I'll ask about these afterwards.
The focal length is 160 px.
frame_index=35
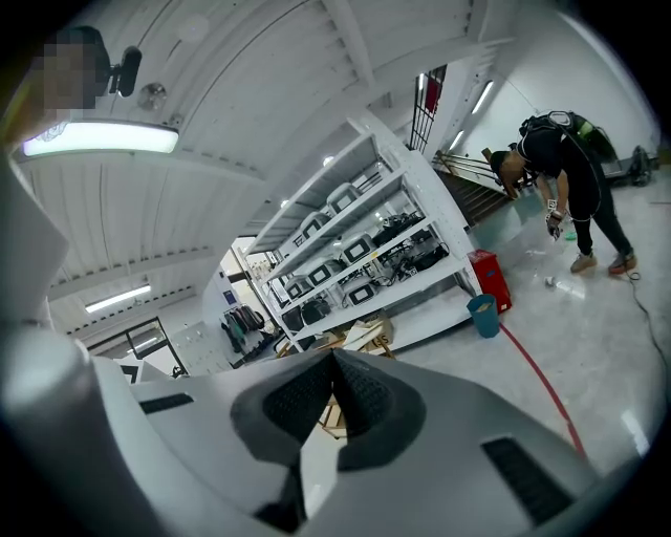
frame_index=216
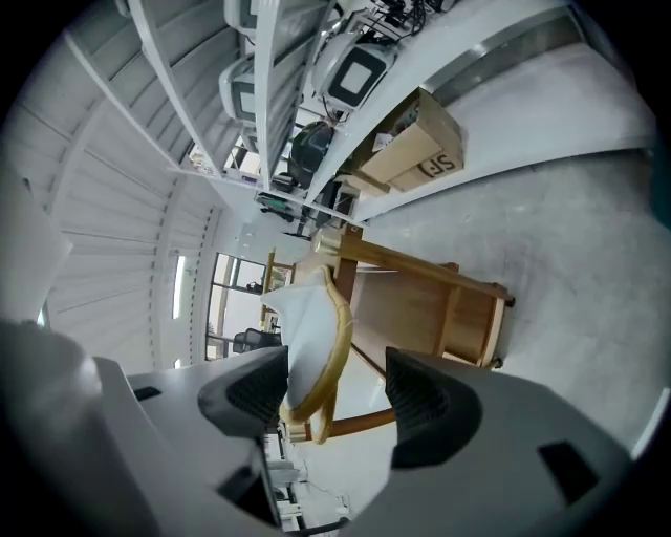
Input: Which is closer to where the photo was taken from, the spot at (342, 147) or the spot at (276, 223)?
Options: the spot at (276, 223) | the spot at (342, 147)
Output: the spot at (342, 147)
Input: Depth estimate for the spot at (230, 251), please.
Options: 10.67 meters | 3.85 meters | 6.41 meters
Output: 3.85 meters
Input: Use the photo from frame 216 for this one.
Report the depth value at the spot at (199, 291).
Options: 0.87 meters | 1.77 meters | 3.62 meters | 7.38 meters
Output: 3.62 meters
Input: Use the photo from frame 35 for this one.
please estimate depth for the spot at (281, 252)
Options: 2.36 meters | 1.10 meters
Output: 2.36 meters
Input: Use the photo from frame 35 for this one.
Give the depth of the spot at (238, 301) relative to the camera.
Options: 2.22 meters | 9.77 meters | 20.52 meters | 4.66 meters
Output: 4.66 meters
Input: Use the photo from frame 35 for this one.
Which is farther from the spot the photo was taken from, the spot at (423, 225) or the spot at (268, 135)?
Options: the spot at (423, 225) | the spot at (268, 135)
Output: the spot at (268, 135)
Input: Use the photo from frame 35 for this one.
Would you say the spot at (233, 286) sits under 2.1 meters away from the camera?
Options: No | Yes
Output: No
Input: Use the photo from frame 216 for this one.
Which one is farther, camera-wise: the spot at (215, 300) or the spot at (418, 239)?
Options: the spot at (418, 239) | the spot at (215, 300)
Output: the spot at (215, 300)
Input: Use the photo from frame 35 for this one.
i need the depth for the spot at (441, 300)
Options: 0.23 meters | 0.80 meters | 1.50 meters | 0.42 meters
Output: 1.50 meters
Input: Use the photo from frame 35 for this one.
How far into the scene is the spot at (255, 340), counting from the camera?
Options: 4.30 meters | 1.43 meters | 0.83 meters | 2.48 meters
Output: 4.30 meters
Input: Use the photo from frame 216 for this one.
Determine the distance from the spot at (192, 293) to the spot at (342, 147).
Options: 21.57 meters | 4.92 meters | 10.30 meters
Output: 4.92 meters
